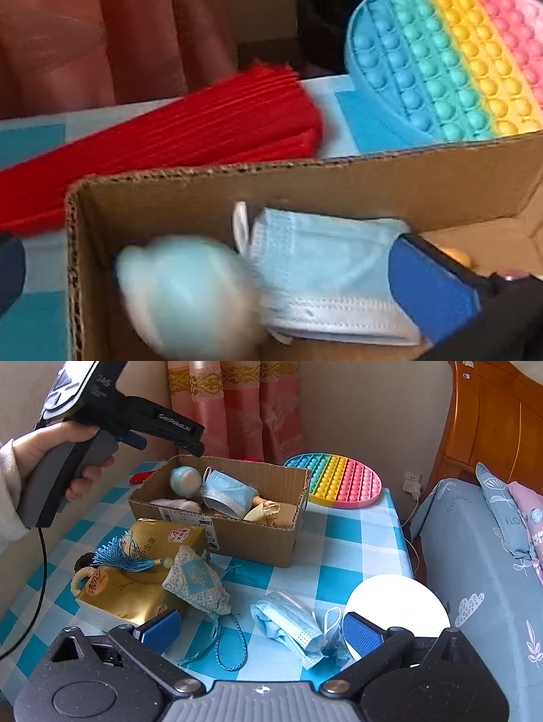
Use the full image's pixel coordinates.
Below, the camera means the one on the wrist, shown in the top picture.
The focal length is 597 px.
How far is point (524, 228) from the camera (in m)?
0.276
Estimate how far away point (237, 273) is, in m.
0.214
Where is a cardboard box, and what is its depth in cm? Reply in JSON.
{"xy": [319, 182], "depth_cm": 24.3}
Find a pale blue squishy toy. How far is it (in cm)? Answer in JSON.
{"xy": [188, 309], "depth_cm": 20.2}
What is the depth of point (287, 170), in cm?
23.7
